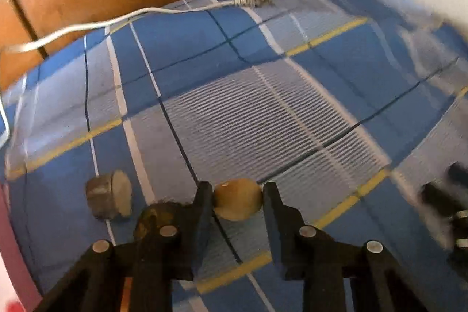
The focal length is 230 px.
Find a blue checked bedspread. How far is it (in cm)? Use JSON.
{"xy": [274, 108], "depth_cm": 18.6}
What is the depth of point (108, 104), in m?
0.194
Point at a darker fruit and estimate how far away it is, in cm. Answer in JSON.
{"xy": [156, 216], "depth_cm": 11.8}
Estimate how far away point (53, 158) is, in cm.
16.0
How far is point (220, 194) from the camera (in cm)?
12.5
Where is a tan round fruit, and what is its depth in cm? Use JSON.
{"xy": [238, 200], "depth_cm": 12.0}
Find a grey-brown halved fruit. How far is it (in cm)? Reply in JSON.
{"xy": [110, 196], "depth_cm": 11.8}
